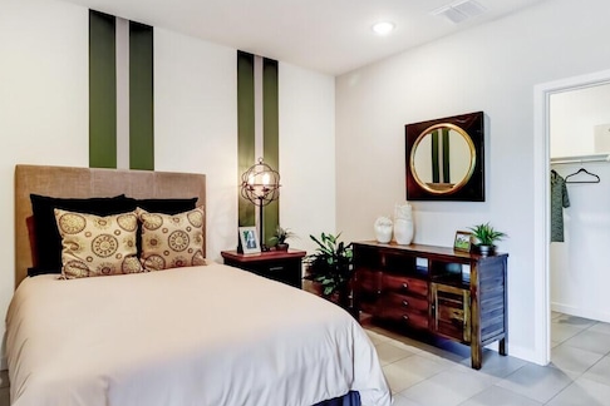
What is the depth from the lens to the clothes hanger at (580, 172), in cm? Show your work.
Edges: (564, 177), (600, 177)
Physical size across the view ≈ 36.3 cm
Size in pixels = 600 − 564 = 36 px
Focal length ≈ 400 px
Distance = focal length × physical size ÷ size in pixels = 400 × 36.3 ÷ 36 = 403.3 cm
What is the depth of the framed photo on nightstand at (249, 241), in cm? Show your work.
Edges: (247, 226), (251, 253)
Physical size across the view ≈ 25.7 cm
Size in pixels = √((251 − 247)² + (253 − 226)²) = 27 px
Distance = focal length × physical size ÷ size in pixels = 400 × 25.7 ÷ 27 = 380.7 cm
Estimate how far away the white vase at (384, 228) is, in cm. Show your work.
Edges: (383, 216), (384, 243)
Physical size across the view ≈ 26.2 cm
Size in pixels = √((384 − 383)² + (243 − 216)²) = 27 px
Distance = focal length × physical size ÷ size in pixels = 400 × 26.2 ÷ 27 = 388.1 cm
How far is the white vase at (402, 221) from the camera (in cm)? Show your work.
Edges: (405, 202), (405, 245)
Physical size across the view ≈ 39.0 cm
Size in pixels = 245 − 202 = 43 px
Distance = focal length × physical size ÷ size in pixels = 400 × 39.0 ÷ 43 = 362.8 cm
